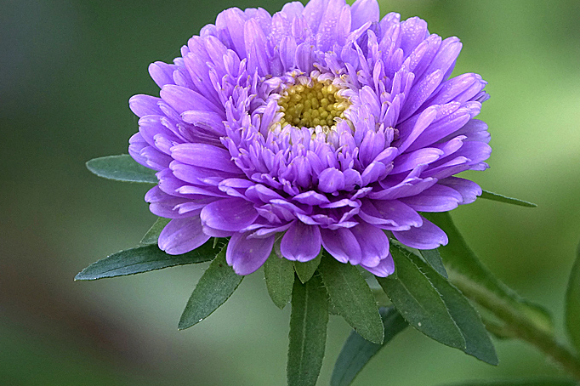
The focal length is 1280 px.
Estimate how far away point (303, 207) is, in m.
0.196
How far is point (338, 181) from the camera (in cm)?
19.5
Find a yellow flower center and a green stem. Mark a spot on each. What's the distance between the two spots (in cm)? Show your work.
Yellow flower center: pixel (312, 104), depth ≈ 21.4 cm
Green stem: pixel (535, 337), depth ≈ 22.8 cm
Gap in the image plane ≈ 5.7 cm
Depth gap = 22.8 - 21.4 = 1.4 cm
Distance = √(gap in the image plane² + depth gap²) = √(5.7² + 1.4²) = 5.9 cm
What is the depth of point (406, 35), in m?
0.209
